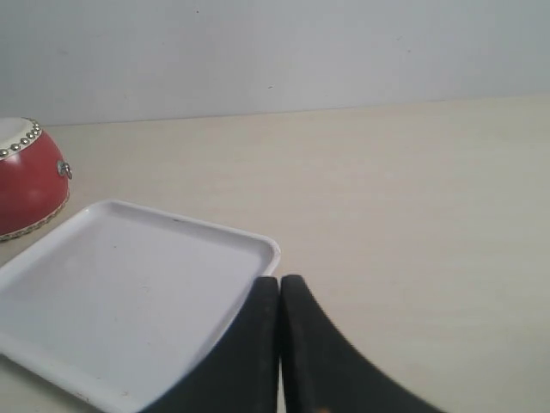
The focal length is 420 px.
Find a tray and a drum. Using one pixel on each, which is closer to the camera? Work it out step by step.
Tray: pixel (115, 305), depth ~ 37.3 cm
Drum: pixel (35, 174), depth ~ 46.4 cm
Depths: 37.3 < 46.4
Closer: tray
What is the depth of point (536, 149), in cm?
52.1
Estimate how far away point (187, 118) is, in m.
0.72
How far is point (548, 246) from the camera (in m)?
0.38
